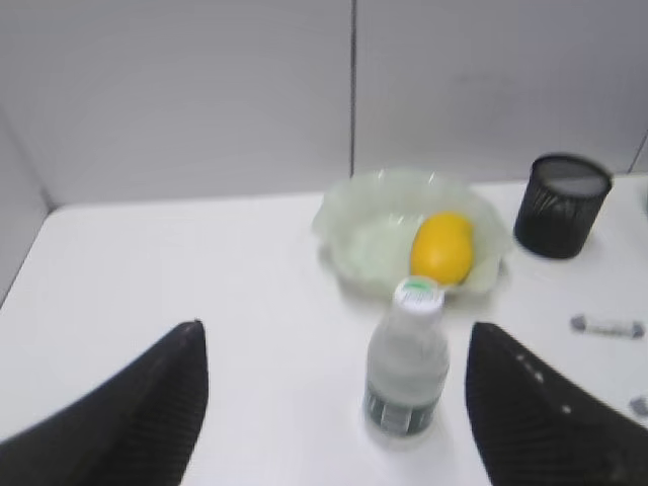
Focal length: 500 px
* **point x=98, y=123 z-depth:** 58.9 cm
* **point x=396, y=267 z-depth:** 56.8 cm
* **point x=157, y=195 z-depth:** 66.4 cm
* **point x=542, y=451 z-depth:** 8.2 cm
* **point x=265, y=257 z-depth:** 58.7 cm
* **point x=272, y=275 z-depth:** 56.5 cm
